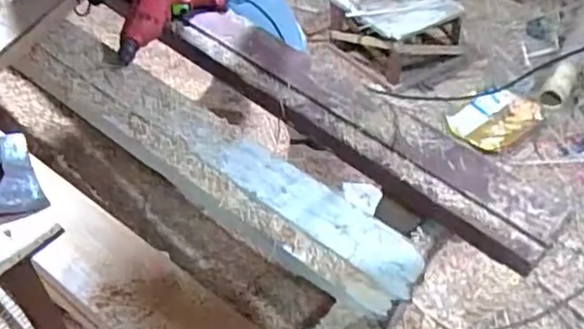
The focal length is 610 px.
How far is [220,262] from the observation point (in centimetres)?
141.9

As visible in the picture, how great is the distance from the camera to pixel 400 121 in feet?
3.33

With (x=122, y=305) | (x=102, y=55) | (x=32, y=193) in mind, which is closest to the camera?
(x=122, y=305)

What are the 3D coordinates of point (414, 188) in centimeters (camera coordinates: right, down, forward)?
(18.7, 3.7, 94.7)

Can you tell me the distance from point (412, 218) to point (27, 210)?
0.60 metres

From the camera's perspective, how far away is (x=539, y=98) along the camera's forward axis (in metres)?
2.01

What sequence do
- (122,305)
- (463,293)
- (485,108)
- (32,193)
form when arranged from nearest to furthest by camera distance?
(122,305)
(32,193)
(463,293)
(485,108)

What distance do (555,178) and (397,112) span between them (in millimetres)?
1017

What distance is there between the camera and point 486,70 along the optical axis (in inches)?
84.04

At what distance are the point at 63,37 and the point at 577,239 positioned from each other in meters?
1.38

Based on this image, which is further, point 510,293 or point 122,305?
point 510,293

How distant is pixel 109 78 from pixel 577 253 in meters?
1.28

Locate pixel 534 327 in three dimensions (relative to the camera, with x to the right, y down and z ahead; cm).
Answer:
(56.8, 38.3, 145.5)

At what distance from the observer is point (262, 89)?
1071mm

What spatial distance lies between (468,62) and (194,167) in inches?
57.13

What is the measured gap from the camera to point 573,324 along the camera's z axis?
147.0 centimetres

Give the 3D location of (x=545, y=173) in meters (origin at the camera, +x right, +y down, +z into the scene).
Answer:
(0.752, 0.026, 1.858)

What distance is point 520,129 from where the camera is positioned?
1.98 metres

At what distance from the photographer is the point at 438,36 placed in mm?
2141

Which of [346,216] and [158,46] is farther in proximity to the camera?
[158,46]

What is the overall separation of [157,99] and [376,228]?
1.421 feet

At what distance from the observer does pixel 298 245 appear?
87.3cm

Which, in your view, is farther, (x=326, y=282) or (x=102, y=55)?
(x=102, y=55)
